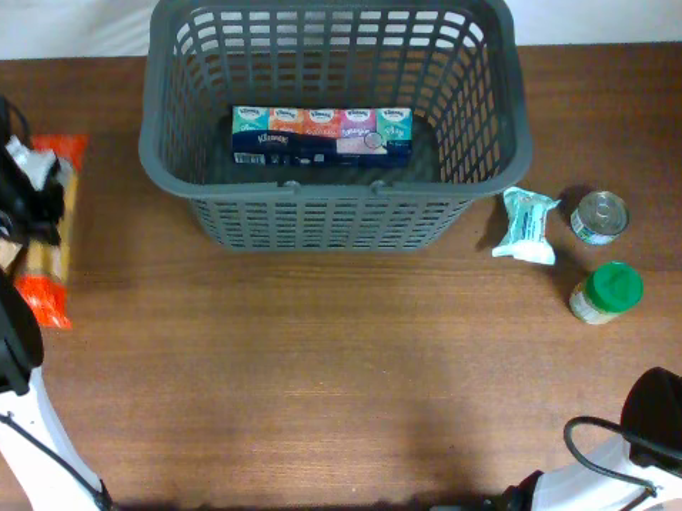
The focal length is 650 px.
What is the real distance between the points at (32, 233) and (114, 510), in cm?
34.1
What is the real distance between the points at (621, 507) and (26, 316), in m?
0.55
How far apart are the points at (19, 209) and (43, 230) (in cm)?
4.5
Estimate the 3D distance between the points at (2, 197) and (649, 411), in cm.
67.5
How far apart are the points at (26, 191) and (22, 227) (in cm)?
5.2
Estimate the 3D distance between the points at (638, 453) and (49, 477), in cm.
51.7
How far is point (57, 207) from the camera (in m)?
0.79
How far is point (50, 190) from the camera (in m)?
0.80
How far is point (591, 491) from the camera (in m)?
0.59
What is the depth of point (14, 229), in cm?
78.7
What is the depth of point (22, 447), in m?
0.60
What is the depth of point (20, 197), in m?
0.76
